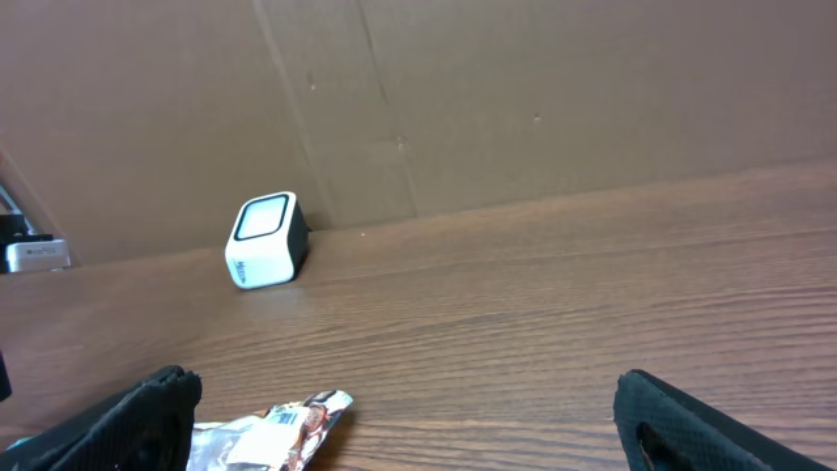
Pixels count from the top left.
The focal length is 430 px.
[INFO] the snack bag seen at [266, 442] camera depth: 0.287 meters.
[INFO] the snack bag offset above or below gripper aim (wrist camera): Down: 0.177 meters.
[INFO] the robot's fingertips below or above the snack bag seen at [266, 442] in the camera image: Above.
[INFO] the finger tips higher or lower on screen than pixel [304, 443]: Higher.
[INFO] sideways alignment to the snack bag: Left: 0.102 meters.
